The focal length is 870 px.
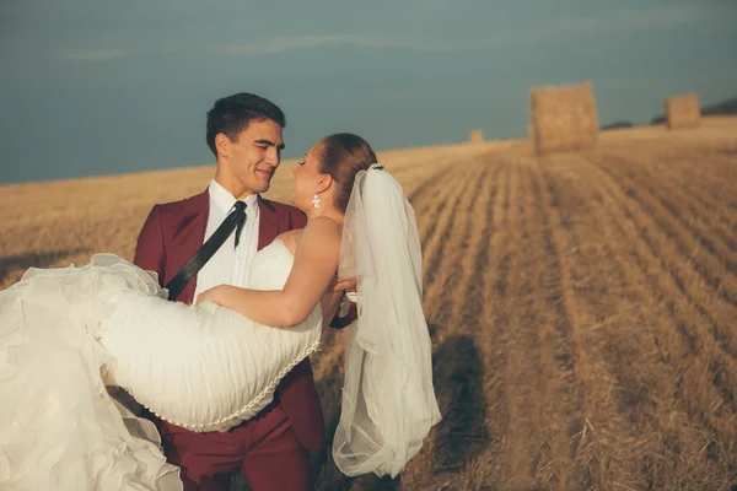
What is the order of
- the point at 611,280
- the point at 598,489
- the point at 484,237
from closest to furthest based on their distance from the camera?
the point at 598,489, the point at 611,280, the point at 484,237

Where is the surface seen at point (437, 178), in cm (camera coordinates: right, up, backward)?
(179, 173, -2248)

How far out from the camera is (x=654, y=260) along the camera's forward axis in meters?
10.3

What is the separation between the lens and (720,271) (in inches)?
369

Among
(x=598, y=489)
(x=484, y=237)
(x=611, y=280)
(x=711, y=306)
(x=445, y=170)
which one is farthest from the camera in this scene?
(x=445, y=170)

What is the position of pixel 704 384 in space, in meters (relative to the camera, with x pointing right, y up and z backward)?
(2.37, -0.98, -6.13)

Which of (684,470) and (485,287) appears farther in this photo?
(485,287)

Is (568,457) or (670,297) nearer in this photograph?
(568,457)

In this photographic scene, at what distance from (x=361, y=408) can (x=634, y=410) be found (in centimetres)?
306

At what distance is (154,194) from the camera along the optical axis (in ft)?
59.0

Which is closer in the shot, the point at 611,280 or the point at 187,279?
the point at 187,279

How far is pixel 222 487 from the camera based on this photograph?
3400mm

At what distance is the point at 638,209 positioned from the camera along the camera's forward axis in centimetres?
1412

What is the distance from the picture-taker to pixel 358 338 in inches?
132

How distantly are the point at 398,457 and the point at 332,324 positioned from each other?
654 millimetres

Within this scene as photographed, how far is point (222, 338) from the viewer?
2.89 m

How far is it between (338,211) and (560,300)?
615cm

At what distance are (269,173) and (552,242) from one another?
886 centimetres

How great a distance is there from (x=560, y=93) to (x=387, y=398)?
24.6 m

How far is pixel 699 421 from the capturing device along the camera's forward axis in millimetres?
5711

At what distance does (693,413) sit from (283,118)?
3701 mm

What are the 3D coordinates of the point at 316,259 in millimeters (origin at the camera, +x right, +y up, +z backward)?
(-178, -48, -2969)

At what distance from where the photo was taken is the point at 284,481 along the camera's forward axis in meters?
3.34
